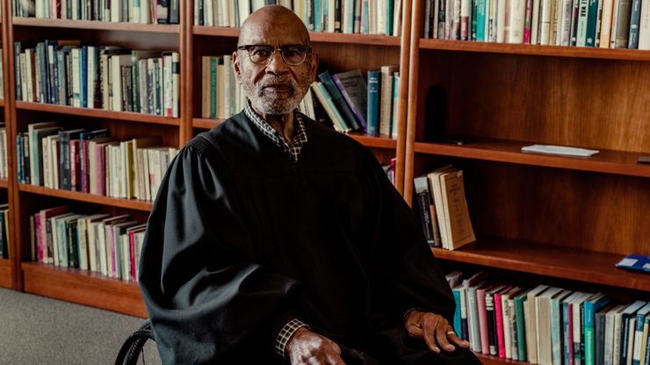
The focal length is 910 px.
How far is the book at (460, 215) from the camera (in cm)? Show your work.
Opposite edges: (453, 171), (461, 247)
Physical size ≈ 28.3 cm
Size in pixels = √((461 − 453)² + (247 − 171)²) = 76 px
Distance from the camera = focal length × physical size ÷ size in pixels = 910 × 28.3 ÷ 76 = 338.9 cm
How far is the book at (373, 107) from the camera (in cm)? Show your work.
Opposite edges: (374, 70), (372, 136)
Physical size ≈ 25.0 cm
Size in pixels = √((374 − 372)² + (136 − 70)²) = 66 px
Distance from the camera = focal length × physical size ÷ size in pixels = 910 × 25.0 ÷ 66 = 344.7 cm
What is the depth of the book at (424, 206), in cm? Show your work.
Opposite edges: (420, 176), (432, 246)
Physical size ≈ 26.4 cm
Size in pixels = √((432 − 420)² + (246 − 176)²) = 71 px
Distance from the camera = focal length × physical size ÷ size in pixels = 910 × 26.4 ÷ 71 = 338.4 cm
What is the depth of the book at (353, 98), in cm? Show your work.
Opposite edges: (333, 74), (366, 130)
Physical size ≈ 25.3 cm
Size in pixels = √((366 − 333)² + (130 − 74)²) = 65 px
Distance from the camera = focal length × physical size ÷ size in pixels = 910 × 25.3 ÷ 65 = 354.2 cm
